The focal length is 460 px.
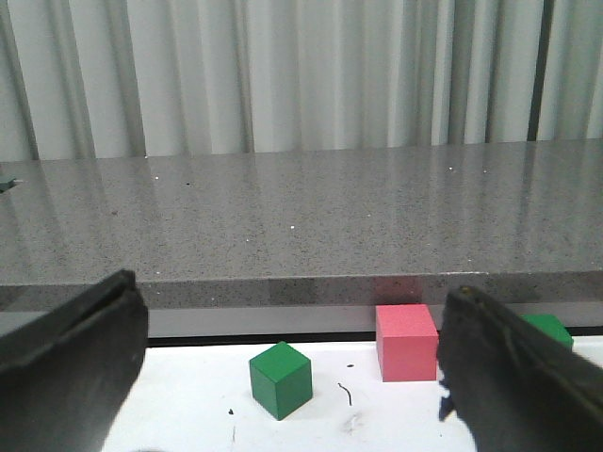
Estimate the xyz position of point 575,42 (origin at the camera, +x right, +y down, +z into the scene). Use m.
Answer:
(0.628, -0.374, 1.072)

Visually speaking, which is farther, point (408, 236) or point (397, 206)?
point (397, 206)

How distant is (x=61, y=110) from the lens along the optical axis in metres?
1.173

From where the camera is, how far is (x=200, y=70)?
3.658 feet

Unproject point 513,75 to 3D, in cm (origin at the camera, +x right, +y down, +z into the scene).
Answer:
(49.6, -30.3, 109.0)

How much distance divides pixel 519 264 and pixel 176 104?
2.906 ft

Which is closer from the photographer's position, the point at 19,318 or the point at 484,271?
the point at 484,271

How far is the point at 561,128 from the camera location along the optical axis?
3.749 feet

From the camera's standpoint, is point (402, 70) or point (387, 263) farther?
point (402, 70)

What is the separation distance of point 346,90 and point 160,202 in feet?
1.716

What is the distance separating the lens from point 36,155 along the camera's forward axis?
1.228m

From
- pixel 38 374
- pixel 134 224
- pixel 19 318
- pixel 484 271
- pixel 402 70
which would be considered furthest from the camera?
pixel 402 70

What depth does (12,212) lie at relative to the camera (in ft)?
2.757

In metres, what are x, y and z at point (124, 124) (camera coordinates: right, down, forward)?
(-0.453, -0.205, 1.187)

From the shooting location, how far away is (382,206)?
30.45 inches

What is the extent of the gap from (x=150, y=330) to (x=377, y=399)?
0.978ft

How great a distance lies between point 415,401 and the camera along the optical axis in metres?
0.491

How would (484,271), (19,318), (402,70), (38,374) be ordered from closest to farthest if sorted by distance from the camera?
(38,374), (484,271), (19,318), (402,70)

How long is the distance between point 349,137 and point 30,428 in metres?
1.119

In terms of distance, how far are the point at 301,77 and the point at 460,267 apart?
726 millimetres

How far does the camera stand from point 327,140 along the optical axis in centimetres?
117.1

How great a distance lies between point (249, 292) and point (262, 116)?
0.664 meters

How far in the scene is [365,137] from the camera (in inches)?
46.65
